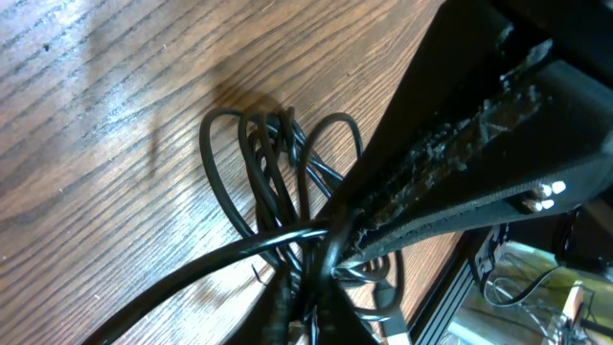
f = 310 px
<question>Which object, the point at 25,91 or the point at 254,217, has more distance to the camera?</question>
<answer>the point at 254,217</answer>
<question>What's the camera depth reading for the point at 491,188?</question>
<answer>6.7 centimeters</answer>
<question>Distance of the point at 117,261 from the lens?</question>
<answer>16.2 centimeters</answer>
<question>Compare the depth of the point at 384,80 and the point at 497,241; which is closer to the camera?</question>
<answer>the point at 384,80</answer>
<question>does the point at 450,195 exceed 6 centimeters in distance from the camera</question>
<answer>yes</answer>
